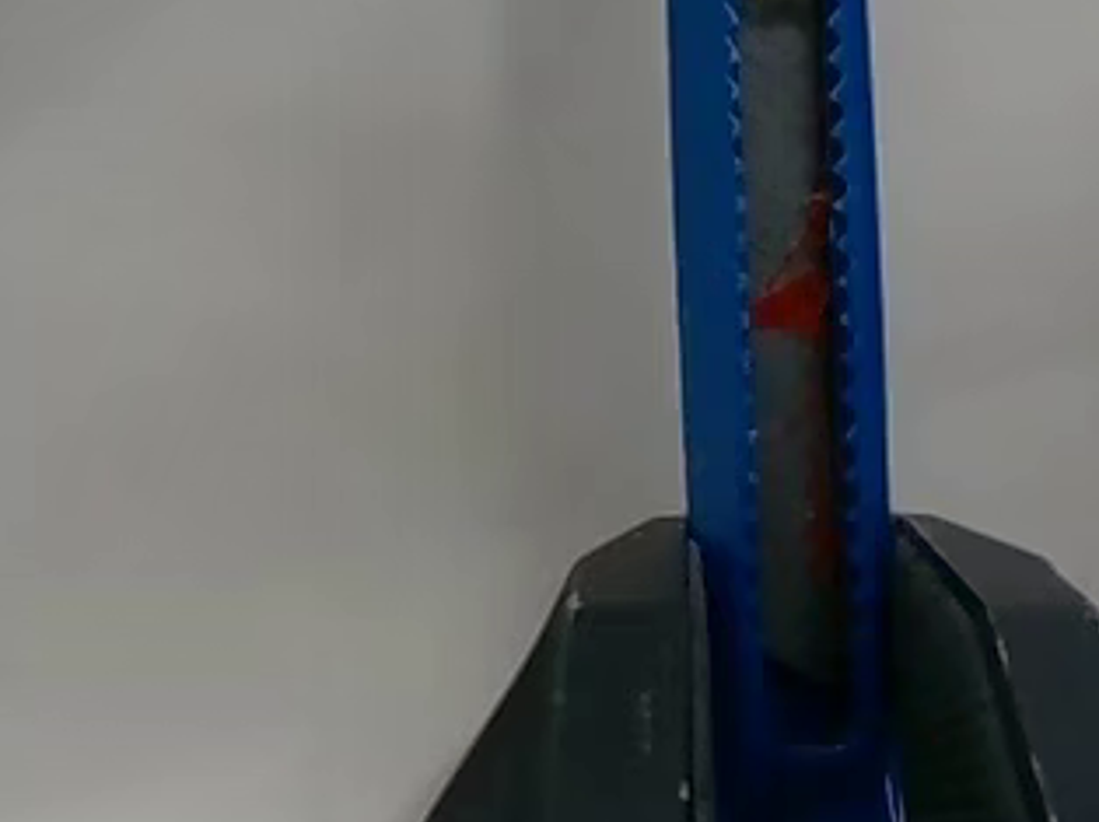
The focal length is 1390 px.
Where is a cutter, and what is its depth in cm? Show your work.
Pixel: (778, 257)
Endpoints: (676, 276), (876, 269)
Size in the image = √((876 - 676)² + (276 - 269)²) = 200 px
Actual size ≈ 1.3 cm
Depth = focal length · actual size / size in the image = 1390 · 1.3 / 200 = 9.0 cm
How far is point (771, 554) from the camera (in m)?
0.091
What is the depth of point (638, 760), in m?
0.067
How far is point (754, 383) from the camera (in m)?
0.092
